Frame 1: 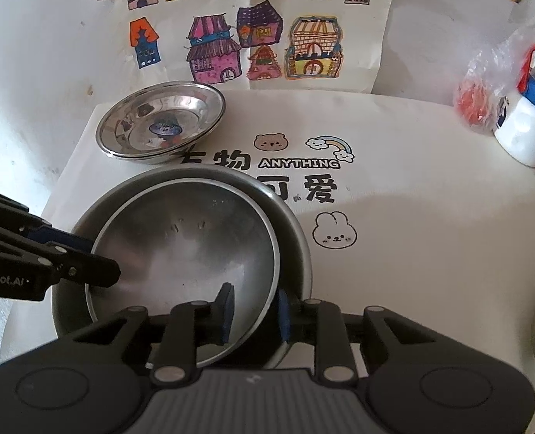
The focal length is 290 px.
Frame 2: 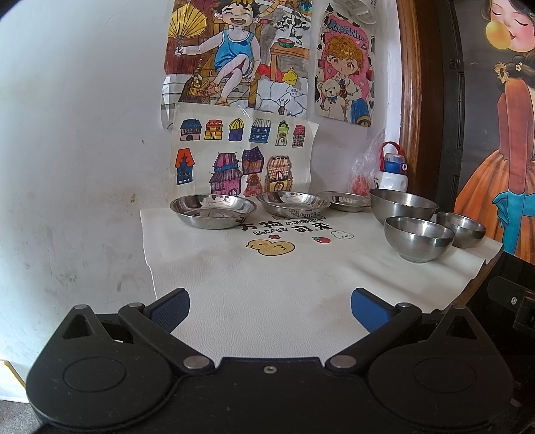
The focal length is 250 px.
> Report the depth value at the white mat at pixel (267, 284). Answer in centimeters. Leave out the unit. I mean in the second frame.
27.7
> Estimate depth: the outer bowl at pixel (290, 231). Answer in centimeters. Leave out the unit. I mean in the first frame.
15.5
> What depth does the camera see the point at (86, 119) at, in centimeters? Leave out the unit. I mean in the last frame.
36.8
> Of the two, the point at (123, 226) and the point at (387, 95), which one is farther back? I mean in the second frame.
point at (387, 95)
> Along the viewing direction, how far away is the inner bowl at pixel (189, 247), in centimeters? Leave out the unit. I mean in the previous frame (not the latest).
17.5
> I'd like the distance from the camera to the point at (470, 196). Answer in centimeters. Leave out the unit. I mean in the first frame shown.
28.2
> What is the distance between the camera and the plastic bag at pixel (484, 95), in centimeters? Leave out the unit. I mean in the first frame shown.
31.1
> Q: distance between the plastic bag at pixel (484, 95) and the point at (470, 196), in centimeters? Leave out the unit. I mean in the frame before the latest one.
18.0
